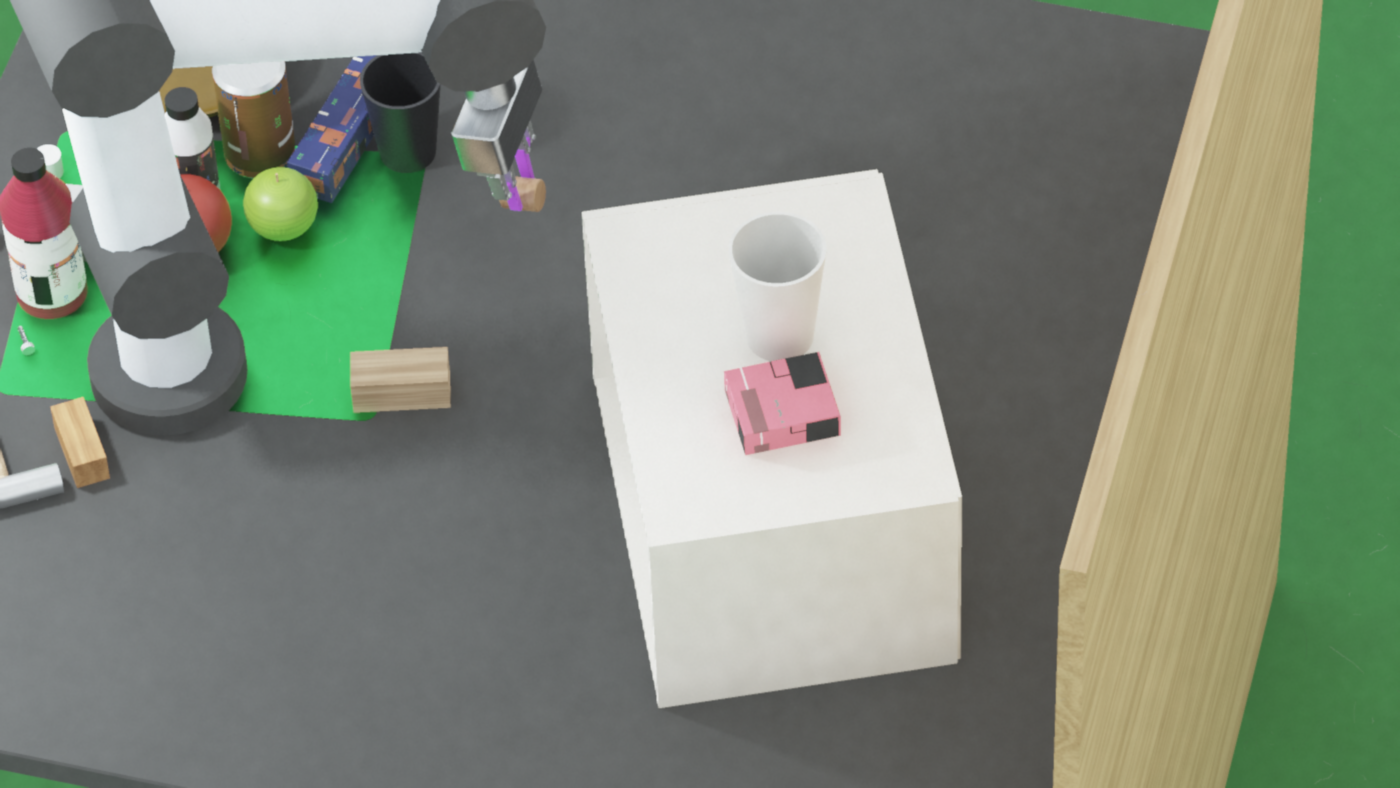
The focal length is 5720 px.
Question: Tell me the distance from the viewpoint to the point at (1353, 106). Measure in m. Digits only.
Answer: 6.40

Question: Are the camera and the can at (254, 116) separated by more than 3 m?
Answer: yes

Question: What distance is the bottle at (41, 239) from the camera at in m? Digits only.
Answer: 5.09

